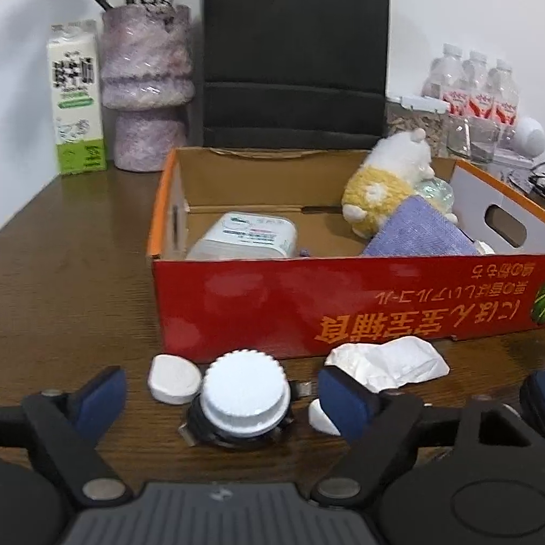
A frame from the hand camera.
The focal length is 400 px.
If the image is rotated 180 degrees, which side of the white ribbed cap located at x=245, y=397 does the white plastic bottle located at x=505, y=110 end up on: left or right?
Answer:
left
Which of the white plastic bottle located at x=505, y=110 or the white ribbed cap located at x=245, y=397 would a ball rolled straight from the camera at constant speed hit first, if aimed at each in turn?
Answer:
the white ribbed cap
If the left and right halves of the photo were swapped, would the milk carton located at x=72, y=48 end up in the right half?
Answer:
yes
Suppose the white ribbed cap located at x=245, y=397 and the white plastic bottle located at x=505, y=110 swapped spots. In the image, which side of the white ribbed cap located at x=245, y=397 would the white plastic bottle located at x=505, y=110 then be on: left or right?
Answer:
left
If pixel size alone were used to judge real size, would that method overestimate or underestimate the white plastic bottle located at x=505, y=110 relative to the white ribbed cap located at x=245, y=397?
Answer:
underestimate
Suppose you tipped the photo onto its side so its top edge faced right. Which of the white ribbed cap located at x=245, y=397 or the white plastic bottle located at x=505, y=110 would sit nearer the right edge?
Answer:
the white plastic bottle
